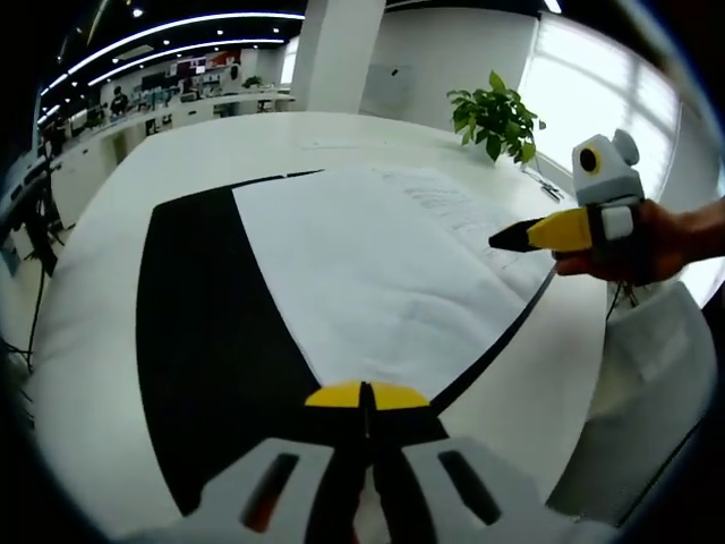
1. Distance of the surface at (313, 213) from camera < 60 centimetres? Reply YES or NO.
YES
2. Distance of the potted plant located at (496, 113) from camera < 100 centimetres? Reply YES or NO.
YES
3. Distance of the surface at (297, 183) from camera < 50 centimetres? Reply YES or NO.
YES
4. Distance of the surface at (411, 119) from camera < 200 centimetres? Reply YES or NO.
NO
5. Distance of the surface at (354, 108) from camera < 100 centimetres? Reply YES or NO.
NO
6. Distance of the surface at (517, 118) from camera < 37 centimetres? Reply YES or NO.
NO
